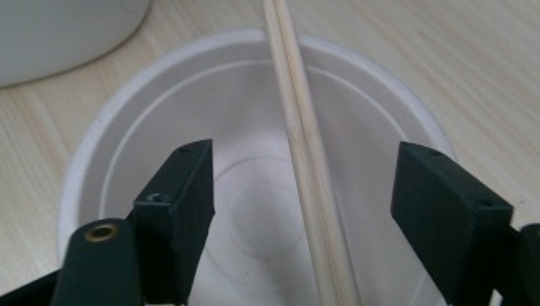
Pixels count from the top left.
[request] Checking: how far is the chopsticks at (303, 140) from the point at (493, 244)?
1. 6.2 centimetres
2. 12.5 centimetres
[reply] 1. 6.2 centimetres
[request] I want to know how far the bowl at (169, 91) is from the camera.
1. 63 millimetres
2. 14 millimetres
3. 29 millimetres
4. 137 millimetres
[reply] 4. 137 millimetres
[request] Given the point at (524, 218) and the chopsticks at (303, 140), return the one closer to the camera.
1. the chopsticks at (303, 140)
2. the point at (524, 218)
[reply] 1. the chopsticks at (303, 140)
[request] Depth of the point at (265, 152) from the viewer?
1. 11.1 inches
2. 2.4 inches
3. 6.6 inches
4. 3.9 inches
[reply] 3. 6.6 inches
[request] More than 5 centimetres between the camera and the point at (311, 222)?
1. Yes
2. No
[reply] 1. Yes
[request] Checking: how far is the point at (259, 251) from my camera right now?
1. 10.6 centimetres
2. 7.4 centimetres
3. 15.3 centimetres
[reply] 3. 15.3 centimetres
